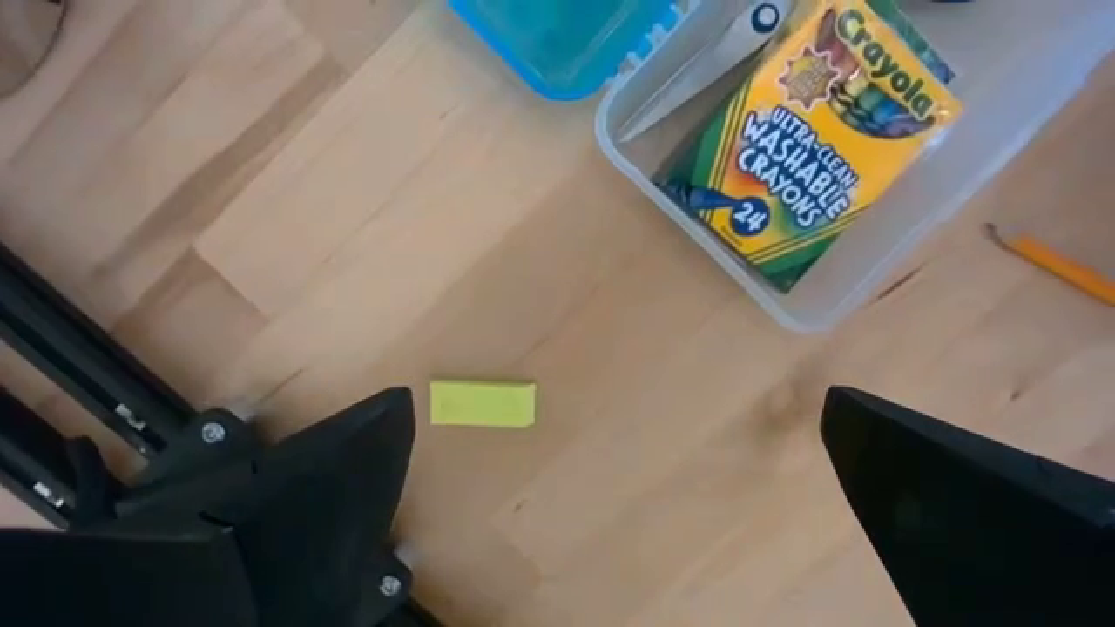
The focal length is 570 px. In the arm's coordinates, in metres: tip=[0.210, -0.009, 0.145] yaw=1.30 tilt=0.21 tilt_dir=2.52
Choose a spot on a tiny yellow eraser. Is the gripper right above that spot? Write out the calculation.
Tiny yellow eraser: at (483, 404)
Going straight down, the gripper lands at: (560, 308)
Error right in the picture ≈ -0.038 m
Error up in the picture ≈ -0.046 m
Picture right, in the arm's axes = (cos(yaw), sin(yaw)) = (cos(1.30), sin(1.30)) = (0.267, 0.964)
Picture up, in the arm's axes = (-sin(yaw), cos(yaw)) = (-0.964, 0.267)
Move = error right × picture right + error up × picture up = -0.038 × (0.267, 0.964) + (-0.046) × (-0.964, 0.267) = (0.034, -0.049) m
Goal = tip + move = (0.210, -0.009) + (0.034, -0.049) = (0.244, -0.058) m
Distance to move = √(0.034² + (-0.049)²) = 0.060 m
Lined up (within 0.02 m)? 0.060 ≥ 0.02, so no
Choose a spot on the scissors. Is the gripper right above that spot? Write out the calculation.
Scissors: at (689, 79)
Going straight down, the gripper lands at: (560, 308)
Error right in the picture ≈ 0.055 m
Error up in the picture ≈ 0.101 m
Picture right, in the arm's axes = (cos(yaw), sin(yaw)) = (cos(1.30), sin(1.30)) = (0.267, 0.964)
Picture up, in the arm's axes = (-sin(yaw), cos(yaw)) = (-0.964, 0.267)
Move = error right × picture right + error up × picture up = 0.055 × (0.267, 0.964) + 0.101 × (-0.964, 0.267) = (-0.083, 0.080) m
Goal = tip + move = (0.210, -0.009) + (-0.083, 0.080) = (0.127, 0.071) m
Distance to move = √((-0.083)² + 0.080²) = 0.115 m
Lined up (within 0.02 m)? 0.115 ≥ 0.02, so no
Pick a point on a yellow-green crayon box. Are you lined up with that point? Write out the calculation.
Yellow-green crayon box: at (805, 140)
Going straight down, the gripper lands at: (560, 308)
Error right in the picture ≈ 0.094 m
Error up in the picture ≈ 0.071 m
Picture right, in the arm's axes = (cos(yaw), sin(yaw)) = (cos(1.30), sin(1.30)) = (0.267, 0.964)
Picture up, in the arm's axes = (-sin(yaw), cos(yaw)) = (-0.964, 0.267)
Move = error right × picture right + error up × picture up = 0.094 × (0.267, 0.964) + 0.071 × (-0.964, 0.267) = (-0.043, 0.110) m
Goal = tip + move = (0.210, -0.009) + (-0.043, 0.110) = (0.167, 0.101) m
Distance to move = √((-0.043)² + 0.110²) = 0.118 m
Lined up (within 0.02 m)? 0.118 ≥ 0.02, so no
